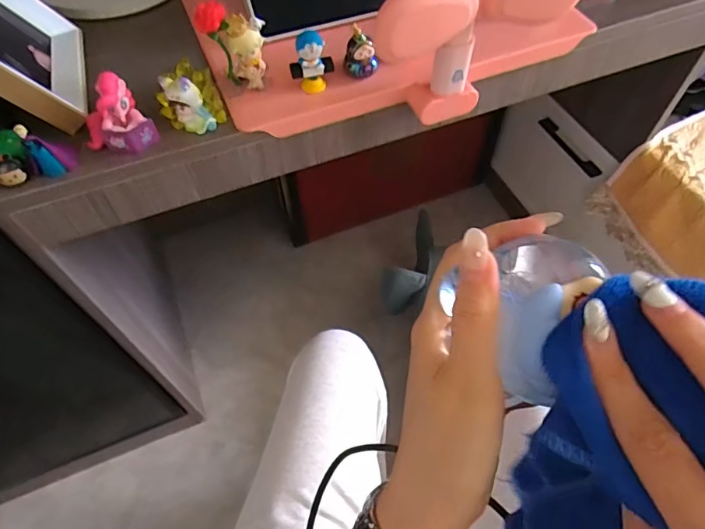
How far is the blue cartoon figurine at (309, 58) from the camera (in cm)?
50.9
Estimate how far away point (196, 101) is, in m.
0.472
